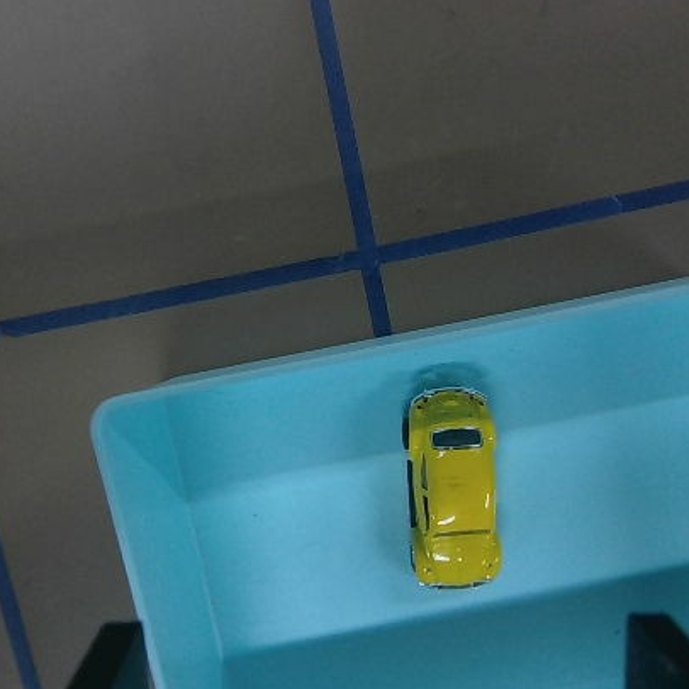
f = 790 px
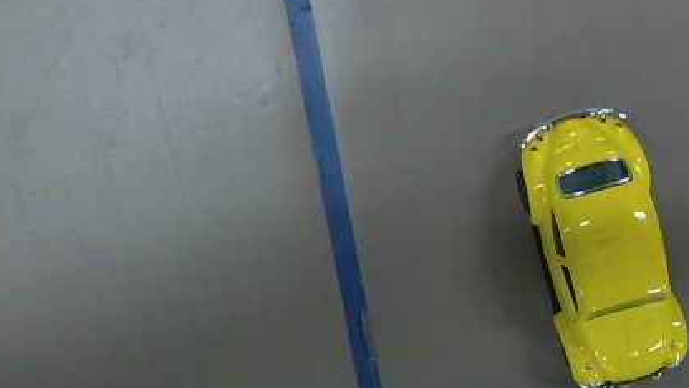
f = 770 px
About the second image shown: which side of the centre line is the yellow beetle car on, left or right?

right

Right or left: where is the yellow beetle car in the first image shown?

right

